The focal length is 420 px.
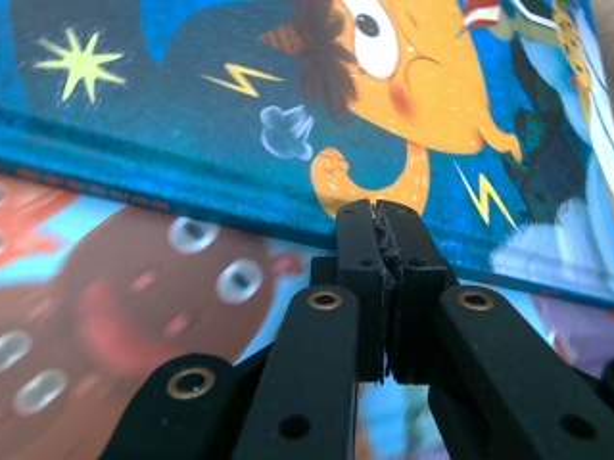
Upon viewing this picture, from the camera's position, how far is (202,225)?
0.368ft

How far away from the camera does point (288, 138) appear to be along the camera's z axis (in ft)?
0.414

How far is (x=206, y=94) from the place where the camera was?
11.9cm

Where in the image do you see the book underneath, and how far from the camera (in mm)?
[70,307], 95 mm

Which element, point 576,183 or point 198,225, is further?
point 576,183

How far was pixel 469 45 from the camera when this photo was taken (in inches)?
6.83

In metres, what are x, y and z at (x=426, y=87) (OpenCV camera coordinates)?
(0.046, -0.055, 0.157)

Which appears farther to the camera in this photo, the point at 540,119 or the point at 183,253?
the point at 540,119

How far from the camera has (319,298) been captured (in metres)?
0.074

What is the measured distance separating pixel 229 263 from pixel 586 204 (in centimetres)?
16.1

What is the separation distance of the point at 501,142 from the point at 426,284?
4.55 inches

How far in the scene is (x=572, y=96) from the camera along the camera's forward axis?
0.195 m

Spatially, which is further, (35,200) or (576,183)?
(576,183)

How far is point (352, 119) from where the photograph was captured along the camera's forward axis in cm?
13.7

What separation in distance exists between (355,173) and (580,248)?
114 millimetres

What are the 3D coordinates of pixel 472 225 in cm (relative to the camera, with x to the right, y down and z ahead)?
(6.0, -0.2, 14.6)

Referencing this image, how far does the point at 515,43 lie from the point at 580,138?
0.055m

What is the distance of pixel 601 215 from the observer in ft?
0.593
